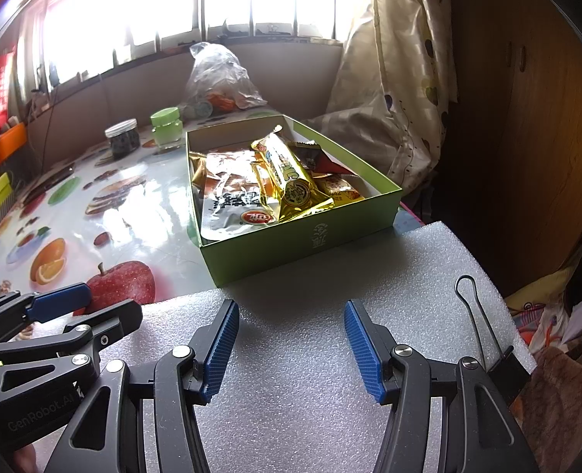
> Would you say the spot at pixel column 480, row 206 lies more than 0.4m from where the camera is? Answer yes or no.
yes
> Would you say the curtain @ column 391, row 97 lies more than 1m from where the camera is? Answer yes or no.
no
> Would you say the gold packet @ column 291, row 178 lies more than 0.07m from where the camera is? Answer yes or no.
yes
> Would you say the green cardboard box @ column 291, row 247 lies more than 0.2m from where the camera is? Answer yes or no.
no
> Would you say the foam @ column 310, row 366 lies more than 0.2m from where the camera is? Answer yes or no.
no
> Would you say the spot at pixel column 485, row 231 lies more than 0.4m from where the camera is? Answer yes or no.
yes
